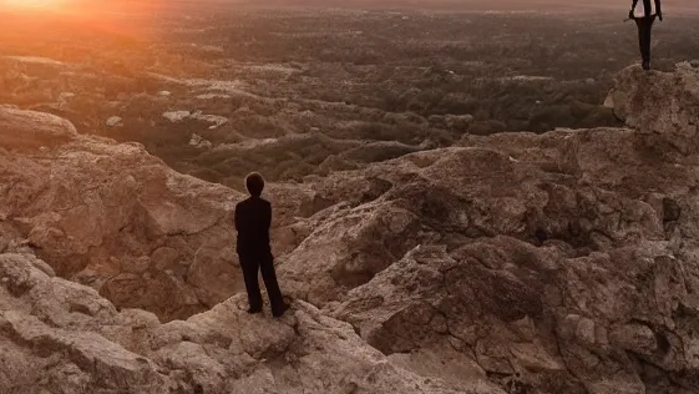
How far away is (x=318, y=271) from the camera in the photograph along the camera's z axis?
10369 millimetres

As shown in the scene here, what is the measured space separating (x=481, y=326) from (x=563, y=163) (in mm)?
7215

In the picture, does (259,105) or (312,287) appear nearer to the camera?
(312,287)

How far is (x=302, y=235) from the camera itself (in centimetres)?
1227

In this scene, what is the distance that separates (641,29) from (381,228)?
21.7 ft

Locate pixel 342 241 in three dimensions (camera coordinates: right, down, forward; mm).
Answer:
(-130, 677, 10928)

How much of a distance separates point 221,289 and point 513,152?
8.30 metres

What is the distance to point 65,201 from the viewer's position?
11.0 meters

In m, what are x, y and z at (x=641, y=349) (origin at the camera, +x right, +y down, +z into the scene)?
(3.61, 1.91, 9.26)

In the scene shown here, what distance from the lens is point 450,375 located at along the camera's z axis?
26.5 ft

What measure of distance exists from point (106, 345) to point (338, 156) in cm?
3801

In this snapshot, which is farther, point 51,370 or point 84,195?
point 84,195

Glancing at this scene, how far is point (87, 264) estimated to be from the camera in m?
10.3

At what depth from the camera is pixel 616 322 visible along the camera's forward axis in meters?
9.28

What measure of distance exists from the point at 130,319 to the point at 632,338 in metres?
6.14

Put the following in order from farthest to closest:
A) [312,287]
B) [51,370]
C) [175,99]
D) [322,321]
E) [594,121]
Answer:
[175,99]
[594,121]
[312,287]
[322,321]
[51,370]

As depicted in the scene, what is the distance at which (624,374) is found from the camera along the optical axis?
9.05 metres

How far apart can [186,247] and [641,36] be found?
9.43 metres

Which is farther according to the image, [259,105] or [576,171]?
[259,105]

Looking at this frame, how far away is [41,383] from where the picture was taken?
589cm

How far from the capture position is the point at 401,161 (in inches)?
565

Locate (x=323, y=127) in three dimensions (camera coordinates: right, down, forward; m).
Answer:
(-2.49, -6.28, 65.70)

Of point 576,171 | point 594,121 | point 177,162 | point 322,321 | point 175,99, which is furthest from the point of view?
point 175,99
